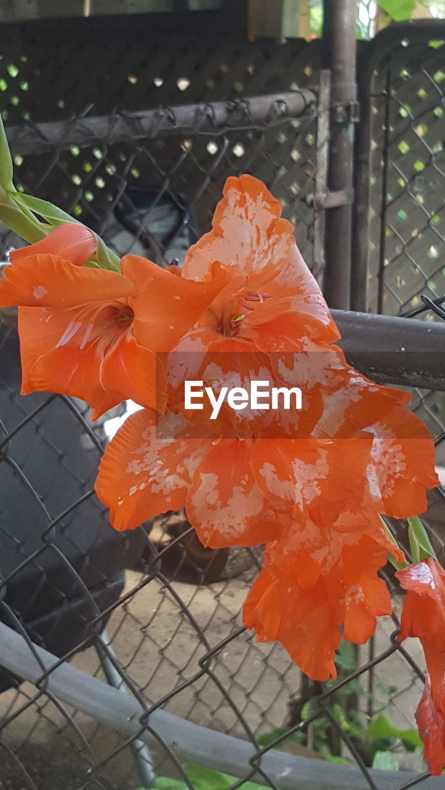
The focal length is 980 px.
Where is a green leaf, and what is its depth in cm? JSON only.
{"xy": [63, 218], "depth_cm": 42.0}
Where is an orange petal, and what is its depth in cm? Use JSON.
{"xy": [146, 468], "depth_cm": 44.6}
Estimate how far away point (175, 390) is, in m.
0.412
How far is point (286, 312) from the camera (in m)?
0.409
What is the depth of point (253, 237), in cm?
41.2
